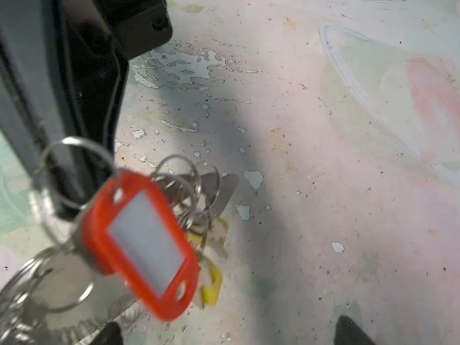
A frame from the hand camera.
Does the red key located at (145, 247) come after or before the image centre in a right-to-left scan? After
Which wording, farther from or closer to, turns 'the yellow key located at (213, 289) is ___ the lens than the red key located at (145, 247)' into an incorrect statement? Closer to
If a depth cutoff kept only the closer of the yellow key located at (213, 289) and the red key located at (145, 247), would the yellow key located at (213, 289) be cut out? Yes
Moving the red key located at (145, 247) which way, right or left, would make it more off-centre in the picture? Left
